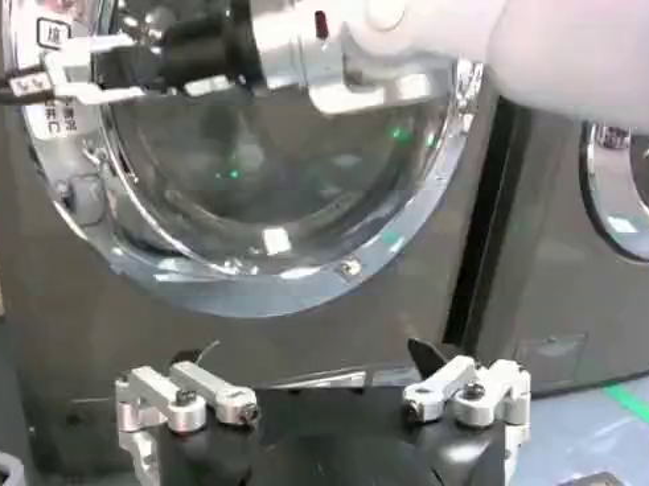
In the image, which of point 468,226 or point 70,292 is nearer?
point 70,292

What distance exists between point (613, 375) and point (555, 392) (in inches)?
6.50

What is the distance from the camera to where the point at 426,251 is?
2.347ft

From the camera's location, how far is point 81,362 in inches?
21.60

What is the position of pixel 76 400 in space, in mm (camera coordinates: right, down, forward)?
(-335, 212, 562)

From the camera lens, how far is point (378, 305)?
0.710m

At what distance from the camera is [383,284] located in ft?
2.301

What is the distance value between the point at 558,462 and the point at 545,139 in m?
0.523

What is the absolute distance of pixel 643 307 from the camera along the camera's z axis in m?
0.922

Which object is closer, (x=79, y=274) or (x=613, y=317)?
(x=79, y=274)

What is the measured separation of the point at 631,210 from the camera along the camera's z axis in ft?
2.569

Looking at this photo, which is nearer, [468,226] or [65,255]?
[65,255]

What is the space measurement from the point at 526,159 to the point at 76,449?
2.592 feet

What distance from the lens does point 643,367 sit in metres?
1.002

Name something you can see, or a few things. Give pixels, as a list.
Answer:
- door (272, 172)
- white pull label (54, 33)

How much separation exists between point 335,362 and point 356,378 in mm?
57

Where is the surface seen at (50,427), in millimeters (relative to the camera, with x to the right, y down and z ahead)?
(-373, 251, 566)

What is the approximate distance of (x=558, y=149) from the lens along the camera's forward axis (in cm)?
69.9
